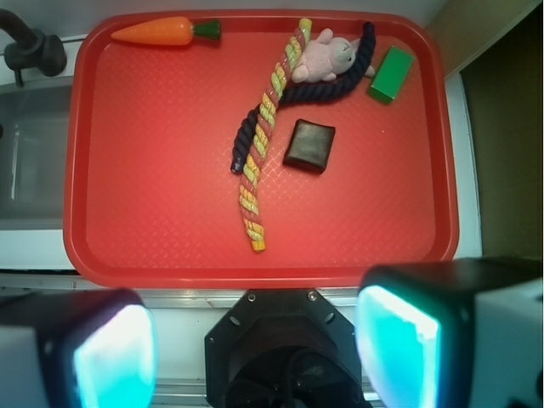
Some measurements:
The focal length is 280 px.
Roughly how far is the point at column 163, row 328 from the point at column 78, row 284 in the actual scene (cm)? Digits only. 11.0
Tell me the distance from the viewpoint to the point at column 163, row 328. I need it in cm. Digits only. 30.5
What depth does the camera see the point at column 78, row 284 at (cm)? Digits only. 30.8
